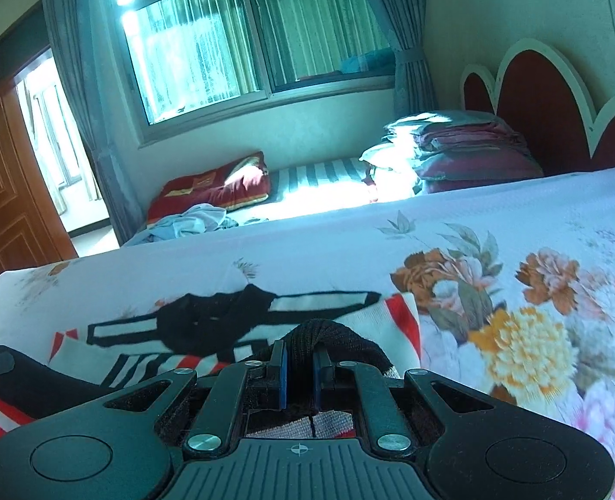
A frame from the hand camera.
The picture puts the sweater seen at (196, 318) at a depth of 37.2 centimeters.
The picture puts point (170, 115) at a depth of 182.3 centimeters.
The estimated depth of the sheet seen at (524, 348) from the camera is 24.5 centimeters.
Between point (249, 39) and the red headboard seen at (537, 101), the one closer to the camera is the red headboard seen at (537, 101).
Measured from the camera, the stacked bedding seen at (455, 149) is 88.7 centimeters away.
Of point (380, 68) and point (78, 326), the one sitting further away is point (380, 68).
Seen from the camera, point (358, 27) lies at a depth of 168.4 centimeters.
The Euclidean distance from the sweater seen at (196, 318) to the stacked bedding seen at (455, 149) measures 87.8 centimeters.
